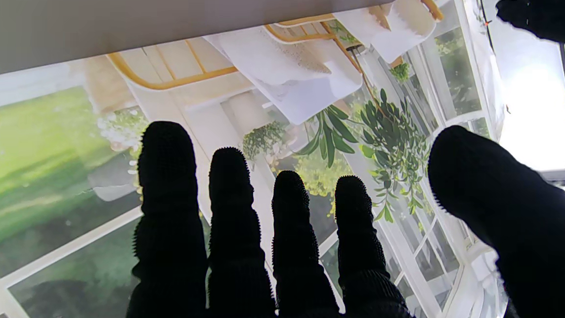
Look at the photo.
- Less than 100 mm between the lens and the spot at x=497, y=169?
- Yes.
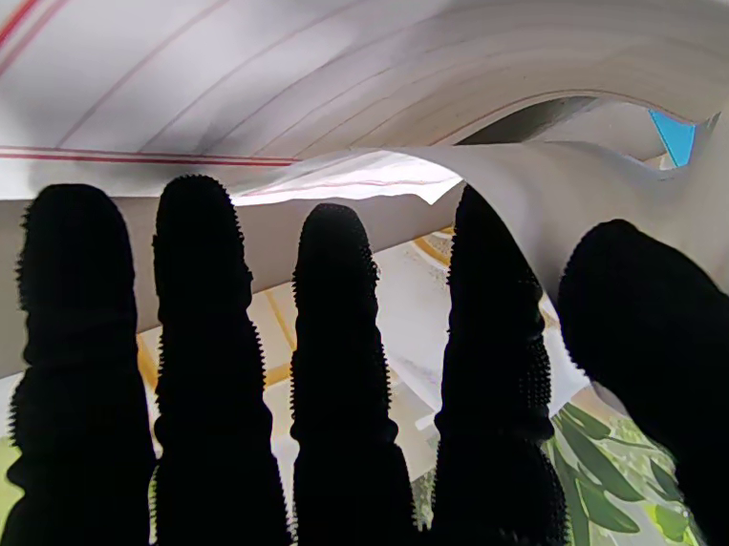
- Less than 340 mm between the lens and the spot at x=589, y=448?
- No.
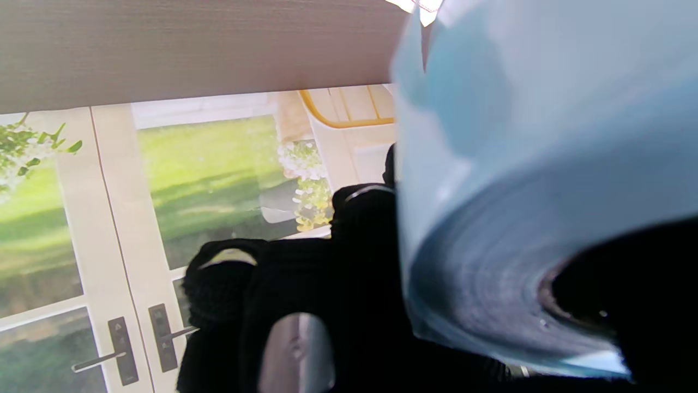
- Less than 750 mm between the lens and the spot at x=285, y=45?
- Yes.
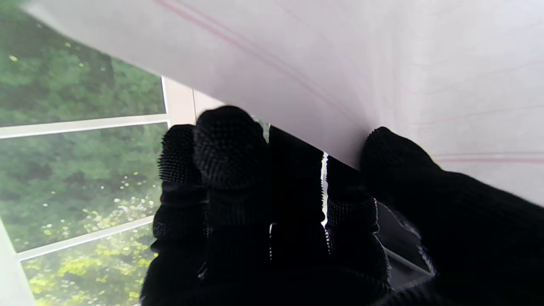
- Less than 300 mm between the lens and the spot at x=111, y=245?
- No.
